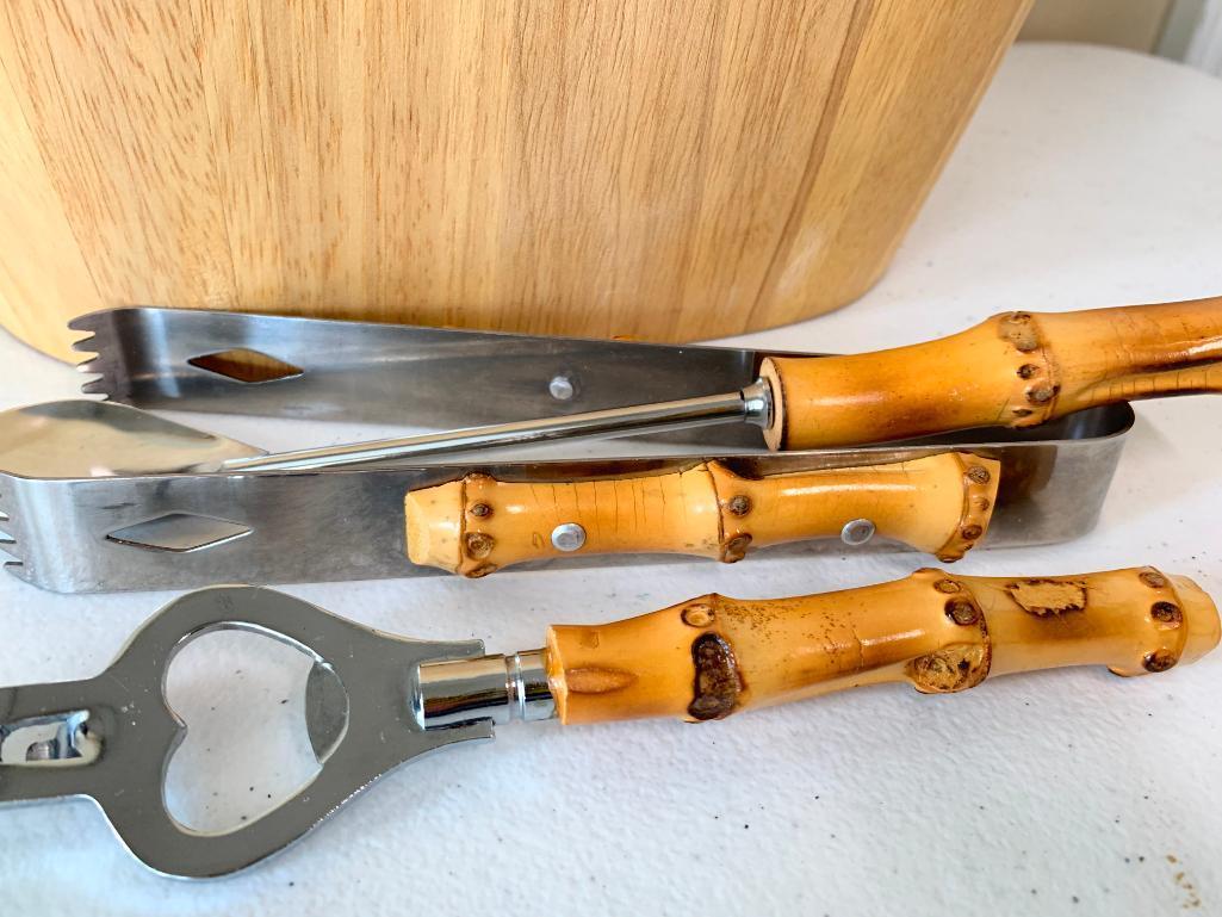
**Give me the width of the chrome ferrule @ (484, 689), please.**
approx. 0.8 cm

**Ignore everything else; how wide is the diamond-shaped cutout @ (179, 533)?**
approx. 0.6 cm

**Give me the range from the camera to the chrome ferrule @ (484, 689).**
approx. 23.8 cm

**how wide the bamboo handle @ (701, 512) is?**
approx. 1.3 cm

